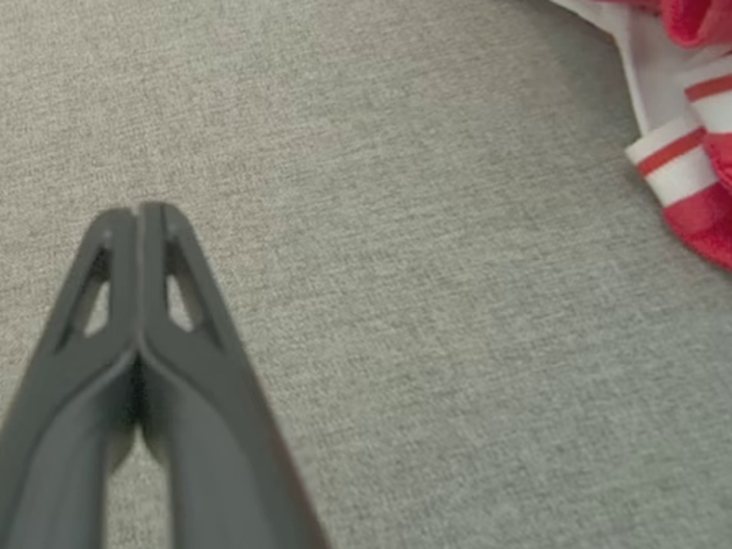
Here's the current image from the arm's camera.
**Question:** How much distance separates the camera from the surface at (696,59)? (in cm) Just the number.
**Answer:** 19.5

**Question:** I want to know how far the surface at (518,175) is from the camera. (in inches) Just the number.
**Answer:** 8.4

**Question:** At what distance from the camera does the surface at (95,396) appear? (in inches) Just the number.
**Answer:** 2.8

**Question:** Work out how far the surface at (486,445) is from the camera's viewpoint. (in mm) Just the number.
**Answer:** 174

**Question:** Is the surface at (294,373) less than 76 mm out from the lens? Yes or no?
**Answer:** no

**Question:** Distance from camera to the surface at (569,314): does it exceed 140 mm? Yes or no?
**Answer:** yes

